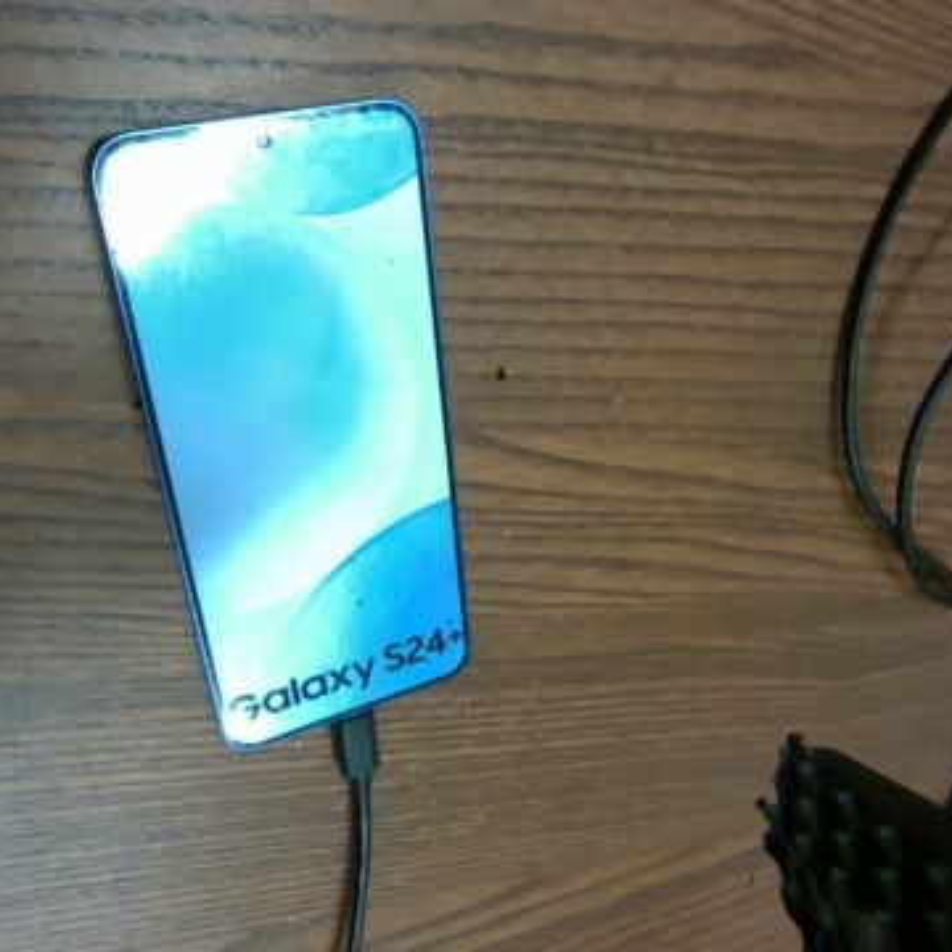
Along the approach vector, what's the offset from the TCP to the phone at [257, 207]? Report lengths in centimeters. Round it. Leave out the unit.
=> 13
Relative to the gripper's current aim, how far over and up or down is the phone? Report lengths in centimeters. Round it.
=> 3 to the left / 4 up
